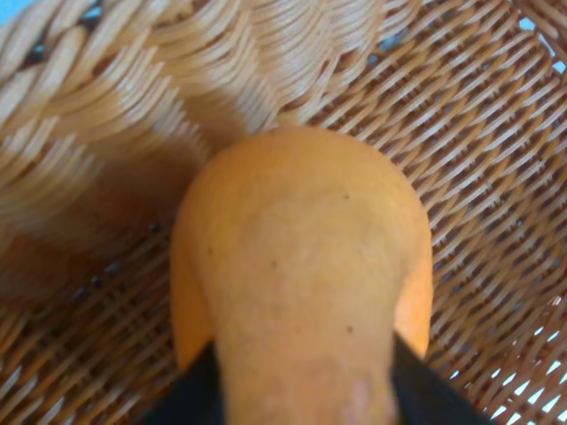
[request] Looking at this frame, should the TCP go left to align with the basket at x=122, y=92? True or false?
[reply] true
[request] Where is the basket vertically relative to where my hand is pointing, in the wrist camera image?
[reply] 0.058 meters up
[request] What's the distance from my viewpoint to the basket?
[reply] approximately 0.098 meters
